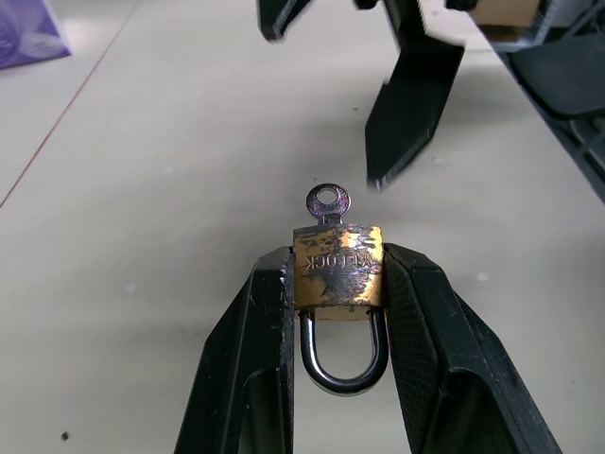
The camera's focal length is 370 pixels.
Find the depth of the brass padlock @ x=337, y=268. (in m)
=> That's 0.089 m.
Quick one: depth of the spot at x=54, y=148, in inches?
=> About 10.5 in from the camera.
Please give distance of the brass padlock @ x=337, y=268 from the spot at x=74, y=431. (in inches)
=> I get 5.3 in.
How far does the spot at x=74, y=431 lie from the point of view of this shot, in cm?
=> It's about 14.7 cm away.
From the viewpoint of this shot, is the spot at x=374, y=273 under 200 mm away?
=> Yes.
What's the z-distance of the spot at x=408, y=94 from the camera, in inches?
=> Approximately 5.6 in.
